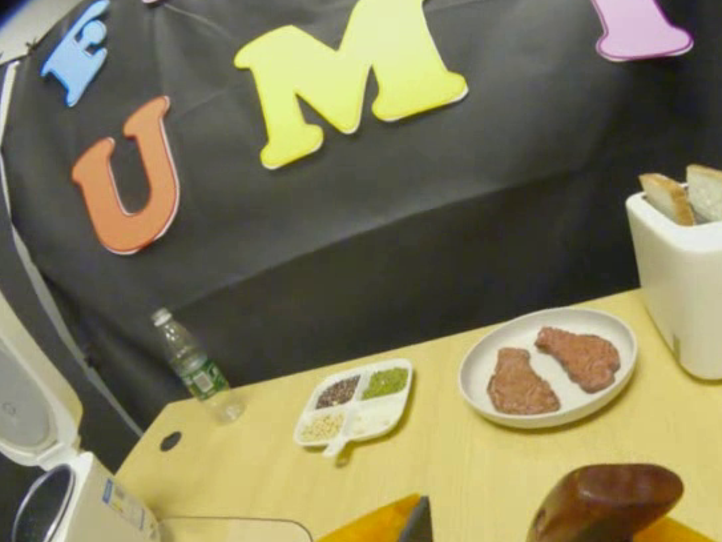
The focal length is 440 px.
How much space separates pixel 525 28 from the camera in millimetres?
551

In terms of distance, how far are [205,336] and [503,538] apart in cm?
72.0

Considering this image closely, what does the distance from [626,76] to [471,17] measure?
27.2 centimetres

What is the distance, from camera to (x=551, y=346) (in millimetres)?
437

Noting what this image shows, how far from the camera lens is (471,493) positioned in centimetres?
31.3

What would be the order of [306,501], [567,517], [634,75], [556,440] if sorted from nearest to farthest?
[567,517], [556,440], [306,501], [634,75]

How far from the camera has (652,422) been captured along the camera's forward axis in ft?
0.929

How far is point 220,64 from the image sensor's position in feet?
2.285

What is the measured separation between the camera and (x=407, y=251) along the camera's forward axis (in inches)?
26.78

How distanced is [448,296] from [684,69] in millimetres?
596

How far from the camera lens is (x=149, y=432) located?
2.591ft

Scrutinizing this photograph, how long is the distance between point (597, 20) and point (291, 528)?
884 millimetres

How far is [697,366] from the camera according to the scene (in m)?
0.290

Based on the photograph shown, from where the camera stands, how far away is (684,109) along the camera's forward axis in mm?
499

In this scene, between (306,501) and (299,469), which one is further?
(299,469)

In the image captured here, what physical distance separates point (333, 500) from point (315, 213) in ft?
1.602

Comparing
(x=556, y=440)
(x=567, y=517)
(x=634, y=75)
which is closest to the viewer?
(x=567, y=517)

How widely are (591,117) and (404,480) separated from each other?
2.012 ft

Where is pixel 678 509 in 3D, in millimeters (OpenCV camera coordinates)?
(210, 189, 193)

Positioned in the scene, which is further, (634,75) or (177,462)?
(177,462)

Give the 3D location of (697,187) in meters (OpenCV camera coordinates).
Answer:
(0.343, -0.121, 0.349)

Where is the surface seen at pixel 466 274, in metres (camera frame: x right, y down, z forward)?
(0.166, 0.007, 0.669)

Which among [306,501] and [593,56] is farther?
[593,56]
